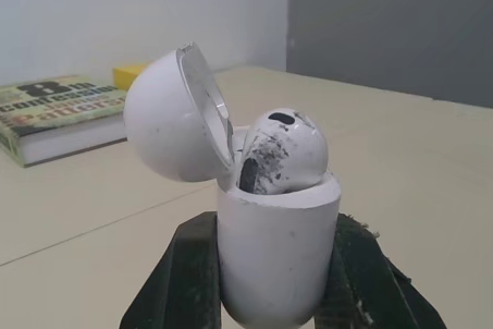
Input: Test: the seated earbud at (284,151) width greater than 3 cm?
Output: no
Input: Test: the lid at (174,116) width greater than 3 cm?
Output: no
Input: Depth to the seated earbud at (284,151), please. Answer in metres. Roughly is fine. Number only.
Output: 0.07
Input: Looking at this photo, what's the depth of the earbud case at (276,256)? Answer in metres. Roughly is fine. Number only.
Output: 0.07
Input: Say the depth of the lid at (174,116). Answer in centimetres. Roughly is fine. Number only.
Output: 6
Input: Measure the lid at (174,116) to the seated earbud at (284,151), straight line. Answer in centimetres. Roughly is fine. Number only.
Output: 2
